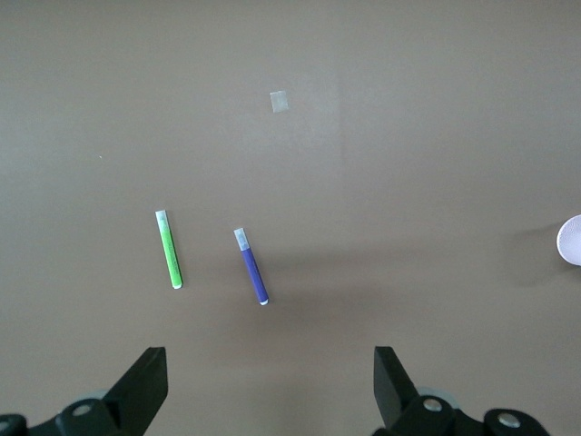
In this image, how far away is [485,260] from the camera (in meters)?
0.554

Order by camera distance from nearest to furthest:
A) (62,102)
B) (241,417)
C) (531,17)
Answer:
1. (531,17)
2. (62,102)
3. (241,417)

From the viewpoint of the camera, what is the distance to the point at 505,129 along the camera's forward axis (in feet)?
1.731

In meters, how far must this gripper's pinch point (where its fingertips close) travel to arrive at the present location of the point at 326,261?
0.408

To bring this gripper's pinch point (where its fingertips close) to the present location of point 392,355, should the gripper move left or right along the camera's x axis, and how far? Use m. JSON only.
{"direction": "right", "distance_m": 0.050}

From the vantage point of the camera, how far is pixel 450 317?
56.8cm

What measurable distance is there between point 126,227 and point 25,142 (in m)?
0.214

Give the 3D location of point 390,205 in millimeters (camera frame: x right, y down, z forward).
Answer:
(152, -25, 551)

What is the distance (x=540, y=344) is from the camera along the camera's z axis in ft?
1.857

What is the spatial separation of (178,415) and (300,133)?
1.730 ft

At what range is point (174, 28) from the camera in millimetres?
535

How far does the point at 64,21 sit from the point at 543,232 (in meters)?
0.815

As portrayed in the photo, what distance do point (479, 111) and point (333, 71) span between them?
0.228m

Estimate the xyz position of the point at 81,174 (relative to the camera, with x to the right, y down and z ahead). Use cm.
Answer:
(-34.7, -7.7, 57.1)

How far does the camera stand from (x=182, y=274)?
1.914 ft

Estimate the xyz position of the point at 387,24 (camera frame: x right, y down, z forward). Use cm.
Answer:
(13.9, -29.4, 51.8)

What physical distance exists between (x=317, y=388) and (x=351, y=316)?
0.460 ft

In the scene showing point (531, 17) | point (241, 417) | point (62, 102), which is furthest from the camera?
point (241, 417)

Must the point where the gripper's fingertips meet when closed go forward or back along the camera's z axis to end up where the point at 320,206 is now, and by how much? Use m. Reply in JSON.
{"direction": "forward", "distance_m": 0.393}

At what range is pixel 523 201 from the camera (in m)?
0.540

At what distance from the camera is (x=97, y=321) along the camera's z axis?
60.2 centimetres

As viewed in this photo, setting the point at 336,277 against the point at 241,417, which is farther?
the point at 241,417

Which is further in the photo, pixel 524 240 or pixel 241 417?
pixel 241 417

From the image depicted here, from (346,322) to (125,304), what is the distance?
0.373 metres

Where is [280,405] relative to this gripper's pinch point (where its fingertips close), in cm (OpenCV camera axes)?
(-1.3, 25.4, 43.8)

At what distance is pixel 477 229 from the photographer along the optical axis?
54.9 cm
